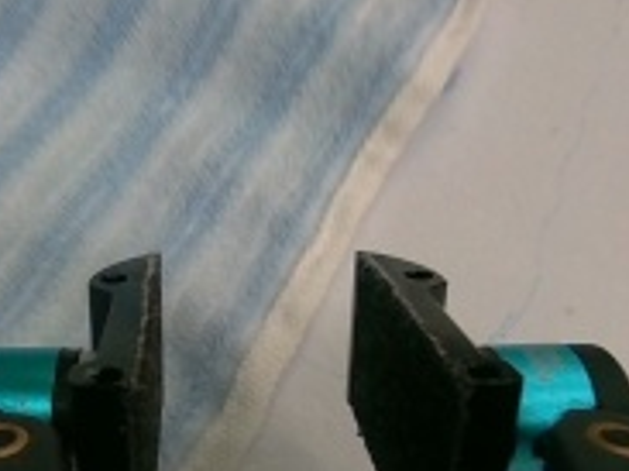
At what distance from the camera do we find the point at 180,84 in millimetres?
165

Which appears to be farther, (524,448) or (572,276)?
(572,276)

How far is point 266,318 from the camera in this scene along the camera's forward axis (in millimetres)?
137

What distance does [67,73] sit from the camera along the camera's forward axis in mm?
160

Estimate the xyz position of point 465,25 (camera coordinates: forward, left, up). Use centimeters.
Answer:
(19.5, -3.5, 5.1)

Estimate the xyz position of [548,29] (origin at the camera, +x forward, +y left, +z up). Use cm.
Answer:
(20.1, -5.6, 5.0)

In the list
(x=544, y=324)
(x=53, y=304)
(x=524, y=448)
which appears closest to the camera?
(x=524, y=448)

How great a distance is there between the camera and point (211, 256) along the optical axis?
142 millimetres

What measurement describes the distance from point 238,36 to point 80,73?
0.126 feet

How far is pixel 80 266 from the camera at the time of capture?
0.134 m

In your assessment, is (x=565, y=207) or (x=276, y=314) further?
(x=565, y=207)

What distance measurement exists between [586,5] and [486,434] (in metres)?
0.165

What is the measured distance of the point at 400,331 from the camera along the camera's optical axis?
0.086m

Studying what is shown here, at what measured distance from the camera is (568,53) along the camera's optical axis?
0.197m

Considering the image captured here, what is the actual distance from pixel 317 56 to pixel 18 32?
0.224 feet

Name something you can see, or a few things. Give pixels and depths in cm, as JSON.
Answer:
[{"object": "hem", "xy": [314, 293], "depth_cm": 14.2}]

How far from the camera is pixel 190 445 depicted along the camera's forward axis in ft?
0.394

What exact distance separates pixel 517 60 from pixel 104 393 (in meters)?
0.151
